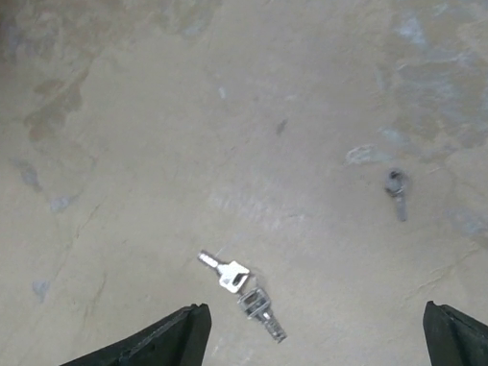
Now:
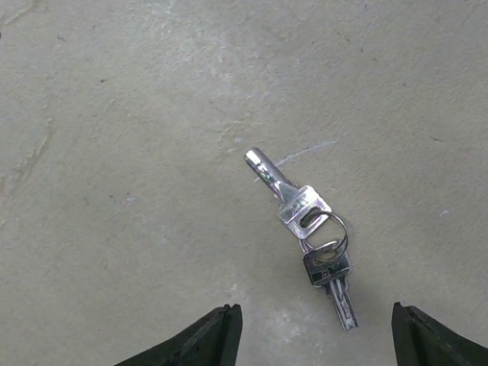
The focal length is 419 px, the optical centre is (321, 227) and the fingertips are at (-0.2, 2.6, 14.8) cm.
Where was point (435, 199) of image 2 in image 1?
[303, 247]
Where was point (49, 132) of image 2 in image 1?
[104, 275]
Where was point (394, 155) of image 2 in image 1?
[273, 231]
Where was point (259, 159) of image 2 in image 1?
[206, 256]
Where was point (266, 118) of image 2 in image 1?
[204, 234]
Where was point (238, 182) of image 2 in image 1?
[198, 272]
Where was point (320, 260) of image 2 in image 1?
[249, 301]
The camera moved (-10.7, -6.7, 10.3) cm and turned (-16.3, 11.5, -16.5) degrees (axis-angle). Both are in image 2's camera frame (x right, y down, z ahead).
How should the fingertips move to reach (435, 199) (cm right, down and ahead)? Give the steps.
In image 1: (303, 247)
Lens distortion: small
With the camera's turn undone = (303, 247) rotated by (16.3, -11.5, 16.5) degrees = (228, 107)
Disparity in x = 228 - 435 = -207 px
Pixels from centre = 228 - 321 = -93 px
Depth = (focal length * move right - pixels from centre * move ahead) / disparity = (419 * (-10.7) - (-93) * 10.3) / (-207) = (-4483.3 - (-957.9)) / (-207) = -3525.4 / (-207) = 17.0 cm
Right of the camera = (x - centre x) * depth / focal length = (435 - 321) * 17.0 / 419 = 4.6 cm
Down from the camera = (y - centre y) * depth / focal length = (199 - 227) * 17.0 / 419 = -1.1 cm
From the fingertips = (right, down, depth) - fingertips = (4.6, -1.1, 17.0) - (-0.2, 2.6, 14.8) = (4.8, -3.7, 2.2) cm
Between the fingers? no
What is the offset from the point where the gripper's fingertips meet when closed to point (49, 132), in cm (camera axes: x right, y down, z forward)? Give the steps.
In image 1: (104, 275)
Lens distortion: small
With the camera's turn undone = (104, 275) rotated by (16.3, -11.5, 16.5) degrees = (-13, 65)
Disparity in y = 65 - 132 = -67 px
Pixels from centre = 65 - 227 = -162 px
Depth = (focal length * move down - pixels from centre * move ahead) / disparity = (419 * (-6.7) - (-162) * 10.3) / (-67) = (-2807.3 - (-1668.6)) / (-67) = -1138.7 / (-67) = 17.0 cm
Right of the camera ~ -11.2 cm
Down from the camera ~ -3.9 cm
From the fingertips = (right, down, depth) - fingertips = (-11.2, -3.9, 17.0) - (-0.2, 2.6, 14.8) = (-11.0, -6.5, 2.2) cm
Between the fingers? no
